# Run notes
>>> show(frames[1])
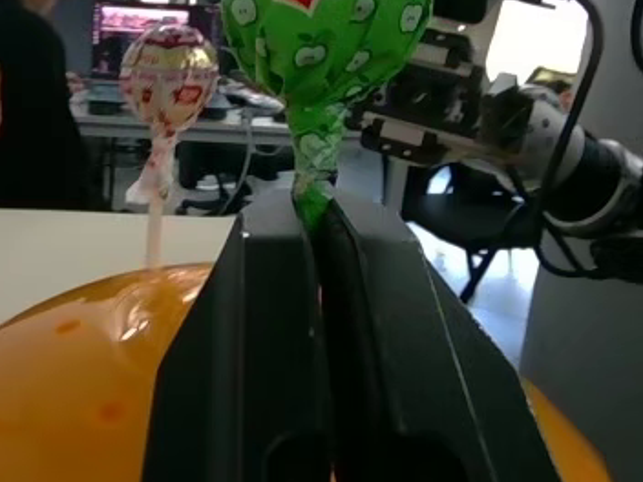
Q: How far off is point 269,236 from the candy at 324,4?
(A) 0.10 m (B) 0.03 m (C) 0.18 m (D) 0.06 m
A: (B)
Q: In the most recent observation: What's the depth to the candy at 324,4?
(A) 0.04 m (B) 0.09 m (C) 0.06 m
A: (B)
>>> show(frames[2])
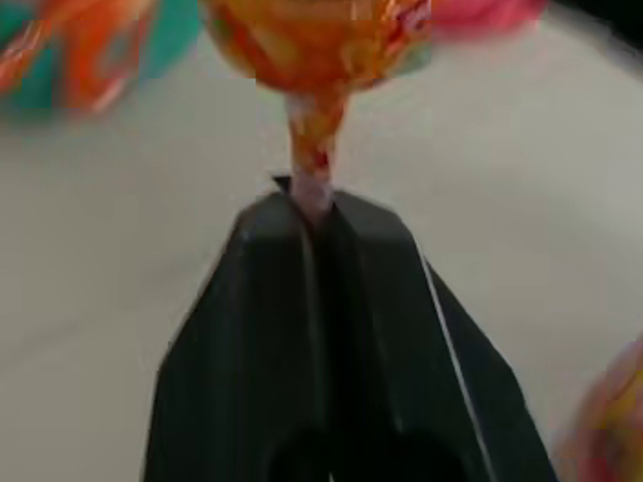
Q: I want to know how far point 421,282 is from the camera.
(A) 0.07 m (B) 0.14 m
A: (A)
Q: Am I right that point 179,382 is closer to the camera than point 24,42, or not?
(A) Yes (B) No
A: (A)
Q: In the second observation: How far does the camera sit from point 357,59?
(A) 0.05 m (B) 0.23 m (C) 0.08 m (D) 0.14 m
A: (C)
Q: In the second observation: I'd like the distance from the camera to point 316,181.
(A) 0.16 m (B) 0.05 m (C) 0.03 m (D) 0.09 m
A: (D)
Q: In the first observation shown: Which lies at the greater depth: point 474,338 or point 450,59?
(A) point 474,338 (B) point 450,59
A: (B)
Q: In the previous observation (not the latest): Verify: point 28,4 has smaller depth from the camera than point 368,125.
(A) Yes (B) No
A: (B)
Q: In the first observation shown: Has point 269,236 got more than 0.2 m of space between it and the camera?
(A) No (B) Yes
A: (A)
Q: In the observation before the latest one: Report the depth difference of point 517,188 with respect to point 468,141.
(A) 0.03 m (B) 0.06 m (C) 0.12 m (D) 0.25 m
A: (B)
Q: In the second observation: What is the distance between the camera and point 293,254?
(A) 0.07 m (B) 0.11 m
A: (A)
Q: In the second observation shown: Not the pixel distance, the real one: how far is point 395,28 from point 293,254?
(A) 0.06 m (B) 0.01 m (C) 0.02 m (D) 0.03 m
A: (D)
